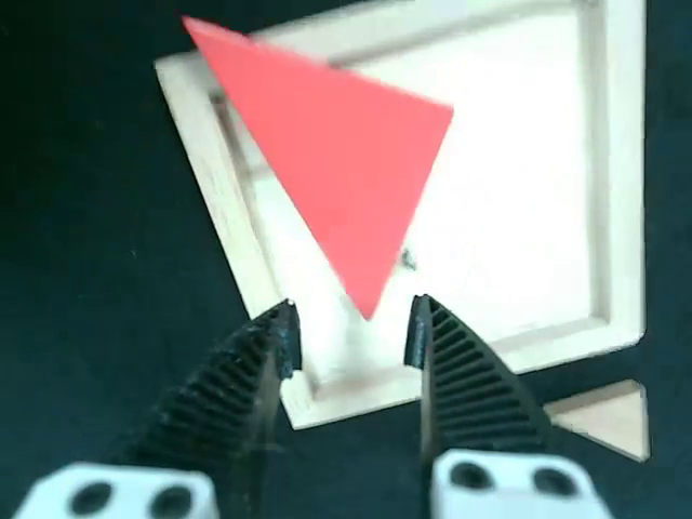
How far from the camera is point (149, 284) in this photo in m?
0.158

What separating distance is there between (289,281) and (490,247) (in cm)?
6.7

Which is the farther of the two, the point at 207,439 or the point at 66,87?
the point at 66,87

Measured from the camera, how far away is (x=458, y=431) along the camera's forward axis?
8.8 centimetres

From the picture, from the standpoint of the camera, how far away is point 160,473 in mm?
76

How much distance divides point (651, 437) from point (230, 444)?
0.191 metres

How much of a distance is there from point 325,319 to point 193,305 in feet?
0.146

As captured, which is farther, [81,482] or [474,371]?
[474,371]

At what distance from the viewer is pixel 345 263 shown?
15.4 centimetres

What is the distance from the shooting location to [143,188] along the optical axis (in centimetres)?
14.6

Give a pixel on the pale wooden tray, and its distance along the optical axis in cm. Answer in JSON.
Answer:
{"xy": [622, 161], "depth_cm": 15.4}

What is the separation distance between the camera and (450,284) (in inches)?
6.60

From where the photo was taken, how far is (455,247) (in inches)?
6.38

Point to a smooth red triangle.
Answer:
(336, 152)

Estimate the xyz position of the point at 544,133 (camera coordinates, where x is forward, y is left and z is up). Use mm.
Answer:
(149, -62, 36)

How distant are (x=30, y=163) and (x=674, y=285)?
21.2 centimetres

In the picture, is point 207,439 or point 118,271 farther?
point 118,271

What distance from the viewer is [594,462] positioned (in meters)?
0.203

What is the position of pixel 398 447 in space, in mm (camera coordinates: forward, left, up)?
(192, -23, -76)
